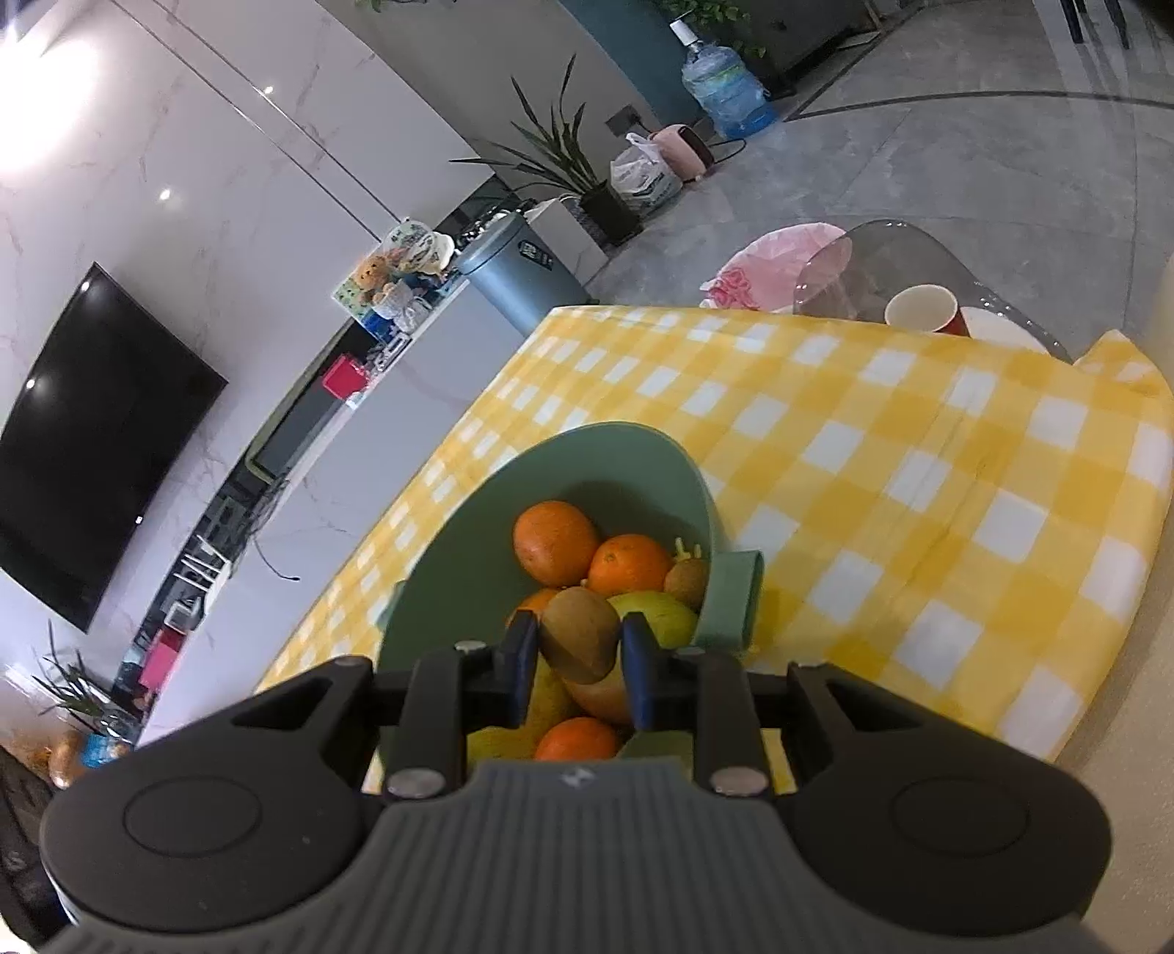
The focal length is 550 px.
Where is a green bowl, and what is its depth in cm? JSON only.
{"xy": [625, 475], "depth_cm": 27.7}
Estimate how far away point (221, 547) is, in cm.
167.6
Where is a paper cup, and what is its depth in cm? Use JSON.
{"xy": [923, 306], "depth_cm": 43.9}
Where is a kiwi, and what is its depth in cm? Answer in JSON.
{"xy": [580, 624], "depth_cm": 13.0}
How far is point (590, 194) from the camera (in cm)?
176.3
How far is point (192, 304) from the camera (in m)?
1.428
